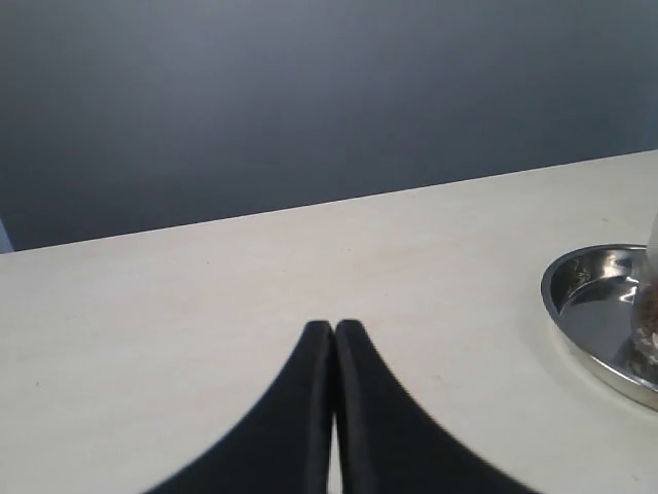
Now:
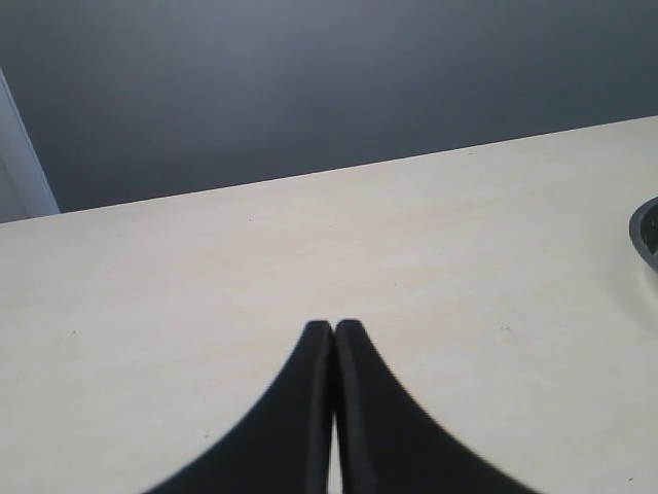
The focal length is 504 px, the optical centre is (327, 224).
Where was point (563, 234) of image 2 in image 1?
[489, 283]
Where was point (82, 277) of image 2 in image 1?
[46, 323]
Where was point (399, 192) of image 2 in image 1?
[348, 236]
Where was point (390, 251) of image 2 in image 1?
[339, 298]
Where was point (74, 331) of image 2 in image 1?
[42, 381]
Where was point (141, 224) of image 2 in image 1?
[102, 265]
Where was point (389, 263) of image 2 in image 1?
[338, 311]
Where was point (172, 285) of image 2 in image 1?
[135, 332]
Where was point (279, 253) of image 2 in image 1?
[237, 299]
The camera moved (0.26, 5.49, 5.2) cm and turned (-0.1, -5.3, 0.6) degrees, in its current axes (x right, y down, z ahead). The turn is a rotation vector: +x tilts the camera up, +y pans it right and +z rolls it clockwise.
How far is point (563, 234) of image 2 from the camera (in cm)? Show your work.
Match in image 1: (489, 283)
Lens distortion: small
Corrected for the turn = (489, 283) rotated by (0.1, 5.3, -0.6) degrees = (543, 282)
Disparity in y = 282 - 234 = 48 px
Pixels from centre = 282 - 224 = 58 px
Depth = (focal length · move down - pixels from centre · move ahead) / disparity = (504 · 5.49 - 58 · 5.2) / 48 = (2766.96 - 301.6) / 48 = 2465.36 / 48 = 51.4 cm
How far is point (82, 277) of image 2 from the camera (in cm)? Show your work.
Match in image 1: (46, 323)
Lens distortion: small
Corrected for the turn = (46, 323) rotated by (0.1, 5.3, -0.6) degrees = (105, 320)
Disparity in y = 320 - 277 = 43 px
Pixels from centre = 320 - 224 = 96 px
Depth = (focal length · move down - pixels from centre · move ahead) / disparity = (504 · 5.49 - 96 · 5.2) / 43 = (2766.96 - 499.2) / 43 = 2267.76 / 43 = 52.7 cm
